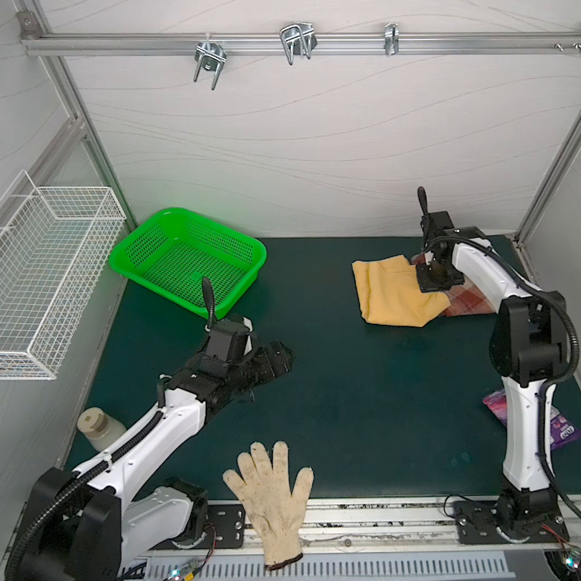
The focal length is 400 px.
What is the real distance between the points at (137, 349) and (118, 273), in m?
0.20
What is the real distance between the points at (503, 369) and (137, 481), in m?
0.53
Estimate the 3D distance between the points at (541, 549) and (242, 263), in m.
0.92
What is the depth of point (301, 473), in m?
0.81
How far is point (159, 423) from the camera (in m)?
0.53
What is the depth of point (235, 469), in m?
0.81
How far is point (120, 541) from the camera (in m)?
0.43
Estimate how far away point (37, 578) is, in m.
0.40
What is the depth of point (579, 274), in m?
0.95
